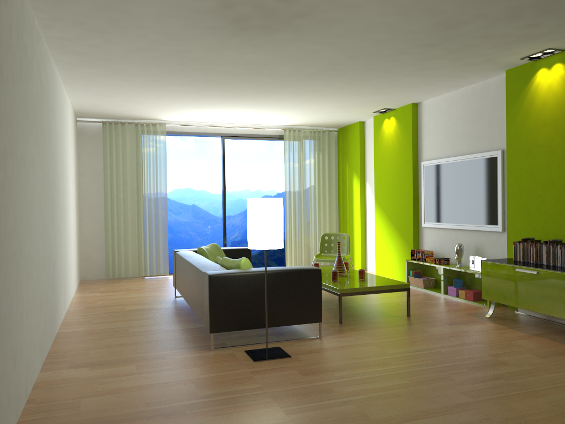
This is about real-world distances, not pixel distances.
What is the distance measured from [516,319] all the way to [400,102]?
11.4 feet

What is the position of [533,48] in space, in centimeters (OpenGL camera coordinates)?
(238, 155, -464)

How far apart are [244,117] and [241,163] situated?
6991 millimetres

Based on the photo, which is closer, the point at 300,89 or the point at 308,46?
the point at 308,46

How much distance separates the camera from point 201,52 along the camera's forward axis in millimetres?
4607

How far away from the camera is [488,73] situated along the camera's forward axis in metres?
5.51

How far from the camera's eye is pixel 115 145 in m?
8.03

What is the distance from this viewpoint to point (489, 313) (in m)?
5.05

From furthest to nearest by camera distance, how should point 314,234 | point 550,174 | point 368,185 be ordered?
point 314,234 → point 368,185 → point 550,174

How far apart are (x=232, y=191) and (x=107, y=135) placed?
23.7ft

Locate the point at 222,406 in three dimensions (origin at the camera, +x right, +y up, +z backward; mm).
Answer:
(-354, -1151, -2896)

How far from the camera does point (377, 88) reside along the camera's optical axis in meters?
6.18

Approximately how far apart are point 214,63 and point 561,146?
3.52 metres

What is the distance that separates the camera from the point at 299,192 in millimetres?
9104

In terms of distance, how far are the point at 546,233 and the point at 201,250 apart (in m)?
3.81

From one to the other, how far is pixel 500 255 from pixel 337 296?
2.00 m

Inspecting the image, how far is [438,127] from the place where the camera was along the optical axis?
670 cm

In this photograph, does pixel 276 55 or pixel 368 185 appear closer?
pixel 276 55

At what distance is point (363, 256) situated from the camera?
8.67m

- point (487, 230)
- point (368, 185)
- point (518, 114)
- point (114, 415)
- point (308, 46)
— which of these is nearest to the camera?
point (114, 415)

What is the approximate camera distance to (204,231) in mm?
14859

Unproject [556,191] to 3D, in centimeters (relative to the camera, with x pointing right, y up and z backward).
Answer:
(270, 20, -481)

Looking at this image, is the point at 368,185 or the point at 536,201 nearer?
the point at 536,201
